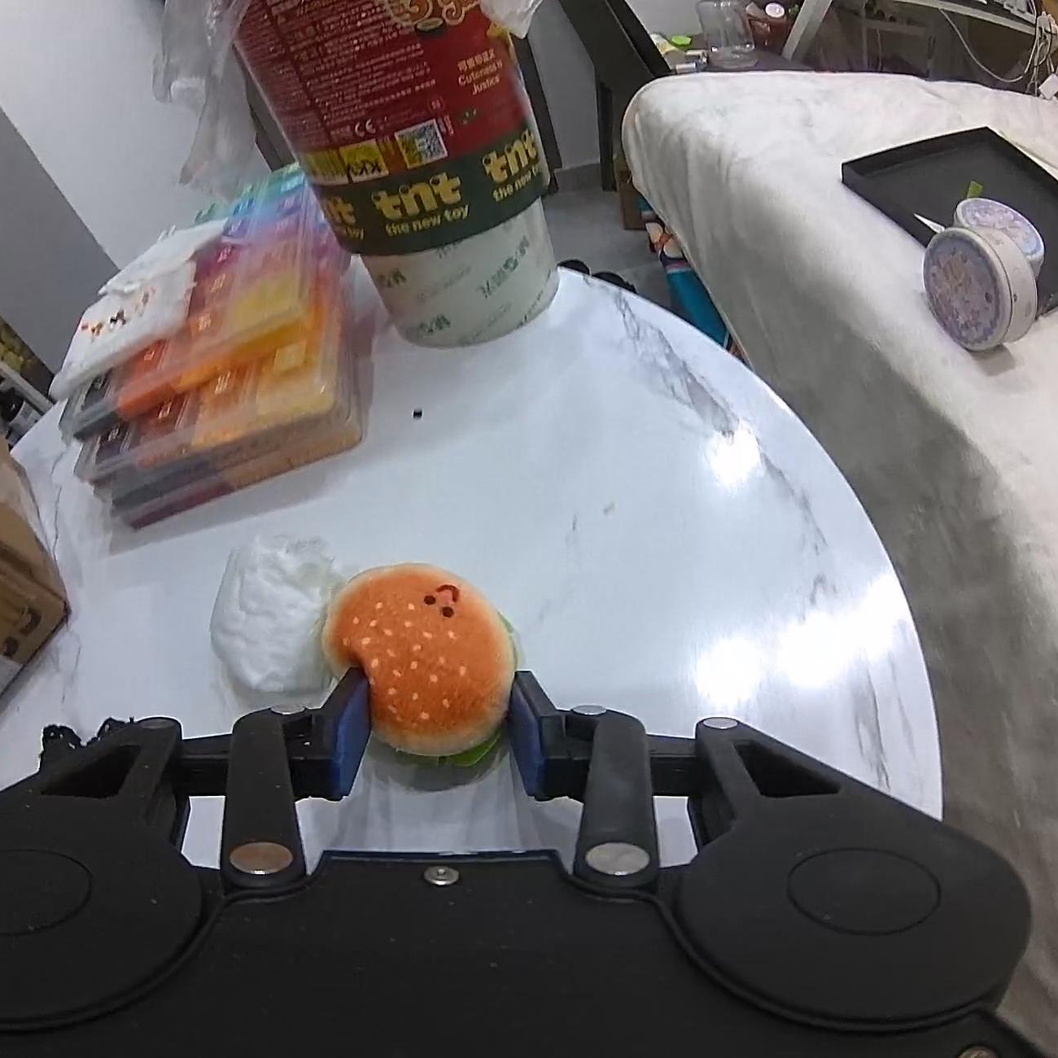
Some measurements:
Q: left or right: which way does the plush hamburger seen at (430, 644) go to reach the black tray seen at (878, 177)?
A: Right.
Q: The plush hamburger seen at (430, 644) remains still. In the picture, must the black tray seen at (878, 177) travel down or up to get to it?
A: Down.
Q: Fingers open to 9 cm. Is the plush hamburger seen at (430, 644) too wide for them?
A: Nope.
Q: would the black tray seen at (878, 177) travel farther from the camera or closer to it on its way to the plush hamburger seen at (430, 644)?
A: Closer.
